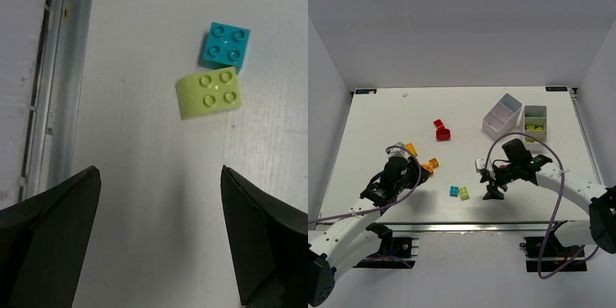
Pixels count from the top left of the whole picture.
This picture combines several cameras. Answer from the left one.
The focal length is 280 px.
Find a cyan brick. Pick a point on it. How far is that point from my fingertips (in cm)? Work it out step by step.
Where the fingertips would meet: pixel (160, 173), depth ~ 14.9 cm
Cyan brick: pixel (225, 45), depth ~ 21.8 cm
Forward = object depth - fingertip depth = 21.8 - 14.9 = 6.9 cm
Right of the fingertips ~ 4.8 cm
Down from the fingertips ~ -9.3 cm
Distance = sqrt(forward**2 + right**2 + down**2) = sqrt(6.9**2 + 4.8**2 + (-9.3)**2) = 12.5 cm
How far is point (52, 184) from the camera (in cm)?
23.8
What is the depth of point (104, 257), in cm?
23.1
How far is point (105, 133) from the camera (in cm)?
23.8
